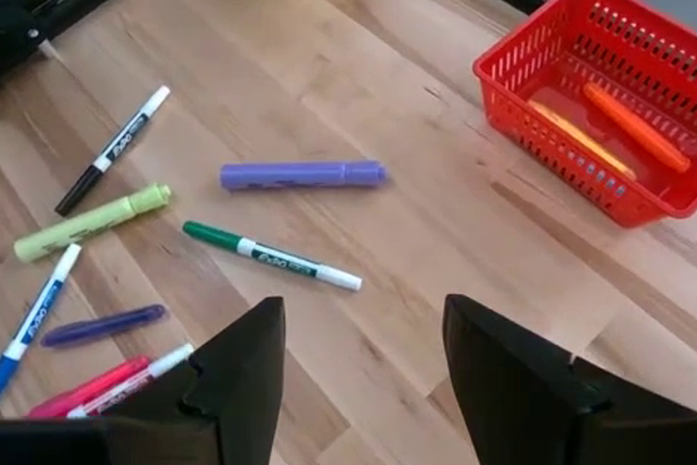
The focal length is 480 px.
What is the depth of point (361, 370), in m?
0.305
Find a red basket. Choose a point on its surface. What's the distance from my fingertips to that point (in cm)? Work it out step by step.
Where the fingertips would meet: pixel (369, 313), depth ≈ 10.9 cm
Red basket: pixel (635, 100), depth ≈ 34.4 cm
Ahead = object depth - fingertip depth = 34.4 - 10.9 = 23.5 cm
Right of the fingertips ≈ 21.5 cm
Down from the fingertips ≈ -11.3 cm
Straight-line distance = √(ahead² + right² + down²) = √(23.5² + 21.5² + (-11.3)²) = 33.8 cm
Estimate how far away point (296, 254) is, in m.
0.342
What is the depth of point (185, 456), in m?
0.051
